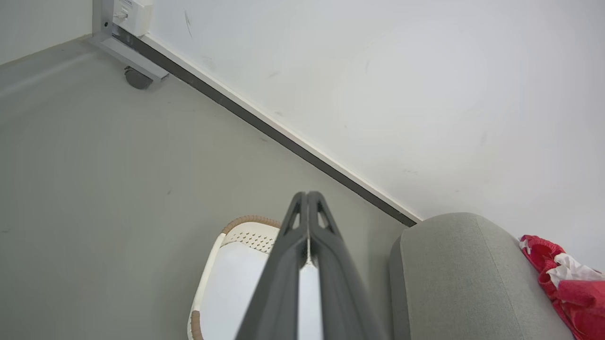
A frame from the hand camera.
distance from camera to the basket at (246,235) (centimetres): 45.7
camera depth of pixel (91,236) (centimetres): 39.1
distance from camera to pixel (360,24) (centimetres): 55.4
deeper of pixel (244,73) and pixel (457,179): pixel (457,179)
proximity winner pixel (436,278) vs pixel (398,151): pixel (436,278)
